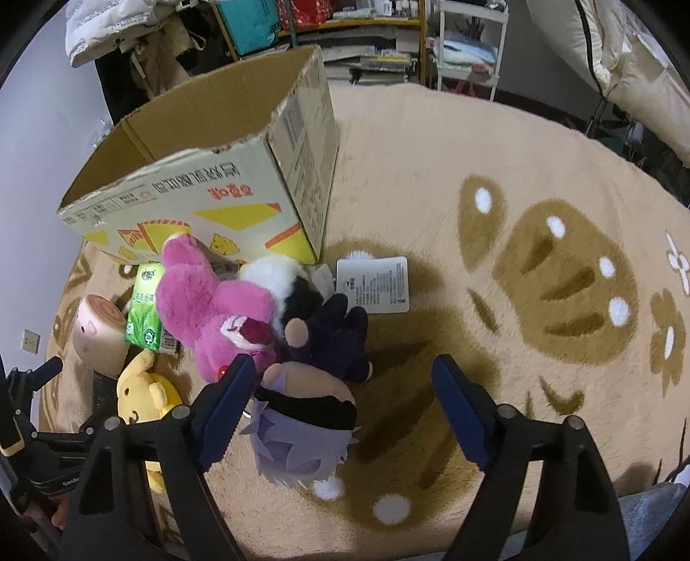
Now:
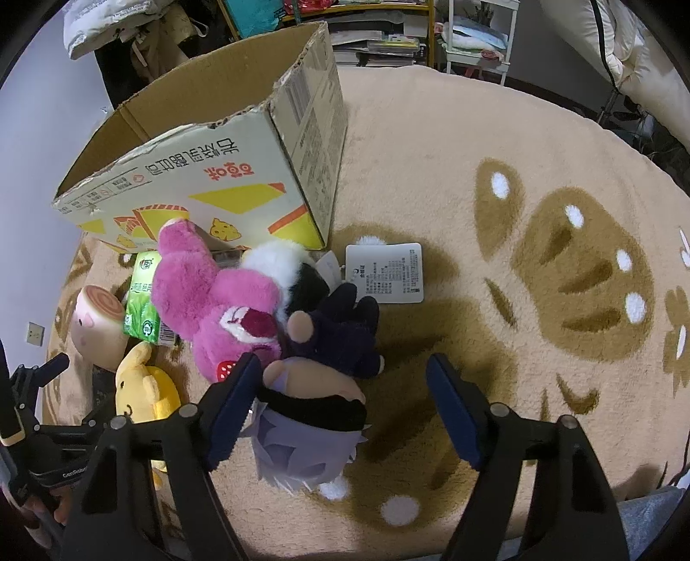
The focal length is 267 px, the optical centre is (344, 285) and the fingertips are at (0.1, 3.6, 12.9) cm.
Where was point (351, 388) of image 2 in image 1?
[343, 390]
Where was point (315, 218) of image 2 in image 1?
[308, 235]
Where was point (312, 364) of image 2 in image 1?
[307, 367]
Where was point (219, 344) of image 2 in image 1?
[220, 349]
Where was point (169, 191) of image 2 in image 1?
[174, 208]
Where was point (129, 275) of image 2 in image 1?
[130, 285]
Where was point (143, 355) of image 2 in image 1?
[148, 362]
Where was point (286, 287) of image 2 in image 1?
[281, 298]
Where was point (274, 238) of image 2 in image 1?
[270, 253]
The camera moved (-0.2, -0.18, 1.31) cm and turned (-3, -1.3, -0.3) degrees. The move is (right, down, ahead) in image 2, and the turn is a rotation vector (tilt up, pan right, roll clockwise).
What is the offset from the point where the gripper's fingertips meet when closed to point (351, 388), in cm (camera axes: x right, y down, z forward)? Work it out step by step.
In image 1: (343, 390)
Lens distortion: too large to triangulate
Depth ≈ 11.9 cm
Right of the camera ≈ 0.3 cm
Down from the camera ≈ 4.8 cm
From the fingertips = (right, down, depth) − fingertips = (0.3, 4.8, 11.9) − (0.1, 3.6, 12.9) = (0.2, 1.2, -1.0) cm
Is that point where the fingertips would close? yes
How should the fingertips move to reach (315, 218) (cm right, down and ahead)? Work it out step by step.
In image 1: (308, 235)
Lens distortion: small
Corrected for the turn = (308, 235) rotated by (3, 1.3, 0.3) degrees = (314, 220)
Disparity in y = 220 − 218 = 2 px, too small to triangulate
Depth ≈ 14.7 cm
Right of the camera = (x − centre x) × depth / focal length = (315 − 344) × 14.7 / 267 = -1.6 cm
Down from the camera = (y − centre y) × depth / focal length = (218 − 285) × 14.7 / 267 = -3.7 cm
From the fingertips = (right, down, depth) − fingertips = (-1.6, -3.7, 14.7) − (0.1, 3.6, 12.9) = (-1.7, -7.3, 1.8) cm
Is that point where the fingertips would close? no
